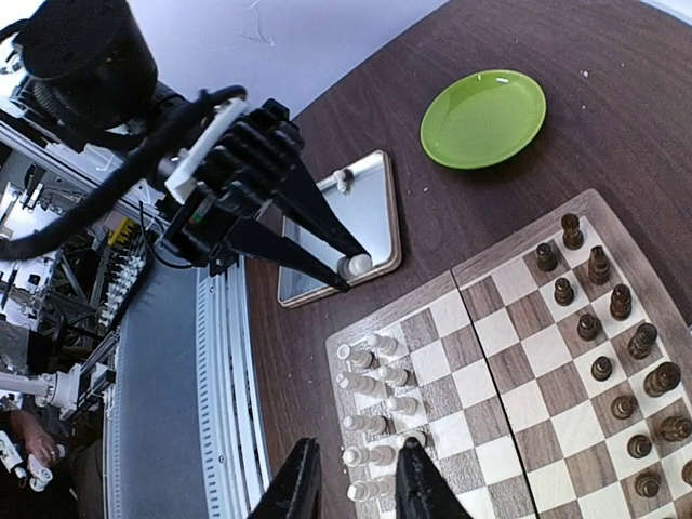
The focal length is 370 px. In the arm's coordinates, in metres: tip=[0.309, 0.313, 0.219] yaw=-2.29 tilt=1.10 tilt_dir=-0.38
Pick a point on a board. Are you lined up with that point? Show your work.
Board: pixel (527, 442)
Spot straight below the gripper: (501, 452)
Offset right in the picture ~ 0.019 m
Offset up in the picture ~ 0.004 m
Picture right, in the arm's axes = (cos(yaw), sin(yaw)) = (cos(-2.29), sin(-2.29)) = (-0.659, -0.752)
Picture up, in the arm's axes = (-sin(yaw), cos(yaw)) = (0.752, -0.659)
Move = offset right * picture right + offset up * picture up = 0.019 * (-0.659, -0.752) + 0.004 * (0.752, -0.659) = (-0.010, -0.017) m
Target = tip + move = (0.309, 0.313) + (-0.010, -0.017) = (0.299, 0.296) m
Distance to move = sqrt((-0.010)**2 + (-0.017)**2) = 0.01972 m
Lined up (within 0.02 m)? 0.01972 < 0.02, so yes
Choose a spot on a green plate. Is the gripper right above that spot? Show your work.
Green plate: pixel (481, 121)
Spot straight below the gripper: (501, 452)
Offset right in the picture ~ 0.052 m, ignoring height (the point only appears left of the landing spot because of the viewpoint)
Offset up in the picture ~ 0.330 m
Picture right, in the arm's axes = (cos(yaw), sin(yaw)) = (cos(-2.29), sin(-2.29)) = (-0.659, -0.752)
Picture up, in the arm's axes = (-sin(yaw), cos(yaw)) = (0.752, -0.659)
Move = offset right * picture right + offset up * picture up = 0.052 * (-0.659, -0.752) + 0.330 * (0.752, -0.659) = (0.214, -0.257) m
Target = tip + move = (0.309, 0.313) + (0.214, -0.257) = (0.523, 0.056) m
Distance to move = sqrt(0.214**2 + (-0.257)**2) = 0.334 m
Lined up (within 0.02 m)? 0.334 >= 0.02, so no
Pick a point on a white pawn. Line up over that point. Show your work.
White pawn: pixel (359, 357)
Spot straight below the gripper: (501, 452)
Offset right in the picture ~ -0.109 m
Offset up in the picture ~ 0.095 m
Picture right, in the arm's axes = (cos(yaw), sin(yaw)) = (cos(-2.29), sin(-2.29)) = (-0.659, -0.752)
Picture up, in the arm's axes = (-sin(yaw), cos(yaw)) = (0.752, -0.659)
Move = offset right * picture right + offset up * picture up = -0.109 * (-0.659, -0.752) + 0.095 * (0.752, -0.659) = (0.143, 0.019) m
Target = tip + move = (0.309, 0.313) + (0.143, 0.019) = (0.452, 0.332) m
Distance to move = sqrt(0.143**2 + 0.019**2) = 0.144 m
Lined up to begin with (within 0.02 m)? 0.144 >= 0.02, so no
